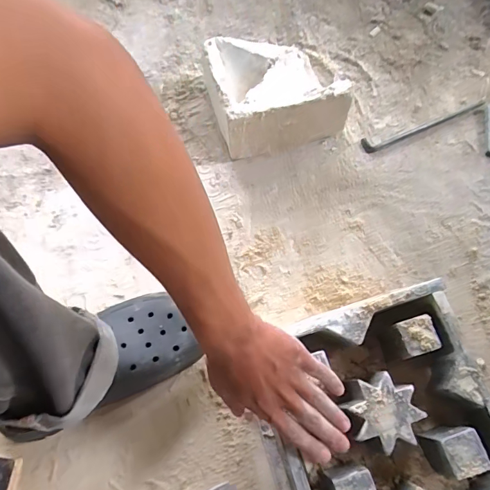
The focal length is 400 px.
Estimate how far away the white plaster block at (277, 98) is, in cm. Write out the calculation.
Edge pixels: (209, 98), (352, 98)
Physical size ≈ 23.3 cm
Apparent size = 352 − 209 = 143 px
Depth = focal length × physical size ÷ apparent size = 400 × 23.3 ÷ 143 = 65.2 cm
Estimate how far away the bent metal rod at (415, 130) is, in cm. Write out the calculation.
Edge pixels: (361, 145), (485, 104)
Physical size ≈ 22.3 cm
Apparent size = √((485 − 361)² + (145 − 104)²) = 131 px
Depth = focal length × physical size ÷ apparent size = 400 × 22.3 ÷ 131 = 68.1 cm
